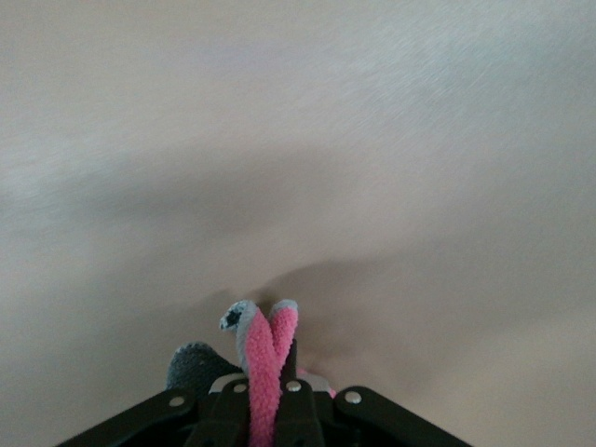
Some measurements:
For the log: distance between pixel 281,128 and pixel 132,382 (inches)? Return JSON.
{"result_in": 6.0}
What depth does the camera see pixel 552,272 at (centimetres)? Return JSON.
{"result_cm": 18.2}
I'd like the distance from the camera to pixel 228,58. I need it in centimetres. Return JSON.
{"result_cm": 15.6}
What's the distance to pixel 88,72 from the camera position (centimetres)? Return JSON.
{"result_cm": 15.5}
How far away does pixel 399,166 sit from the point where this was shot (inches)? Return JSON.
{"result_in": 6.6}
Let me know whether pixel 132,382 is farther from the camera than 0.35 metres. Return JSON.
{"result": false}
